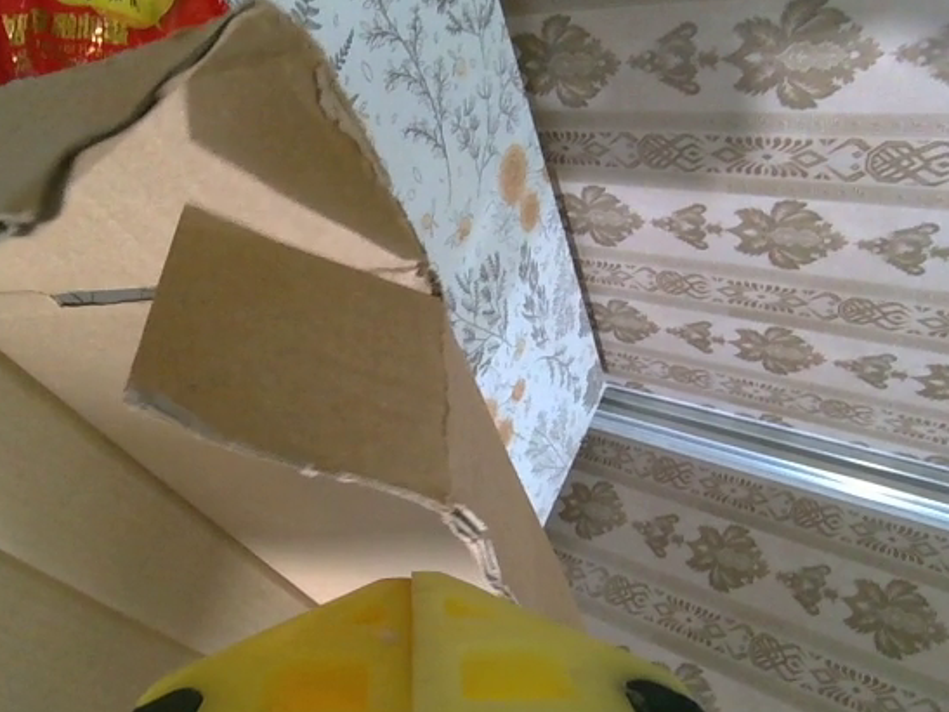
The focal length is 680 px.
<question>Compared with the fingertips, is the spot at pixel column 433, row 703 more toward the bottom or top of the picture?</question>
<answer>bottom</answer>
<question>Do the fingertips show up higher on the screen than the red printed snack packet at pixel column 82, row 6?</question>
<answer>no</answer>
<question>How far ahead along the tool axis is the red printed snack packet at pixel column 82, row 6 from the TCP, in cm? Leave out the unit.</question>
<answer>15.0</answer>
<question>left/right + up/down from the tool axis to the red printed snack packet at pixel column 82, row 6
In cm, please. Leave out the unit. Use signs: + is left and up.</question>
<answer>[9.4, 8.0]</answer>
